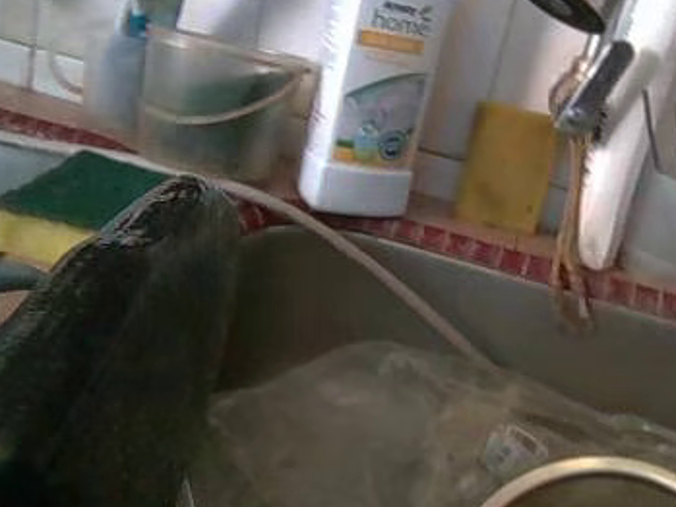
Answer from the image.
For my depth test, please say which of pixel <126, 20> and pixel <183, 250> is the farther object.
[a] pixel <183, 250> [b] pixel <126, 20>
[b]
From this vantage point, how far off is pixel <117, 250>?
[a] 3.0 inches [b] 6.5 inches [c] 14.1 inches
[a]
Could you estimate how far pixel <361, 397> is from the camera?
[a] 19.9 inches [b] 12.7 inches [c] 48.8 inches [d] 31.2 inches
[a]
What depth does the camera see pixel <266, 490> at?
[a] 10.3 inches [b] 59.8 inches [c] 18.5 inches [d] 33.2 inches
[c]
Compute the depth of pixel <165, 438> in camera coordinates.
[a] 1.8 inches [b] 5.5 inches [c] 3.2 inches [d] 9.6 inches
[c]
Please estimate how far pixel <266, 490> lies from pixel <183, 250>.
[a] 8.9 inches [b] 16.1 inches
[b]
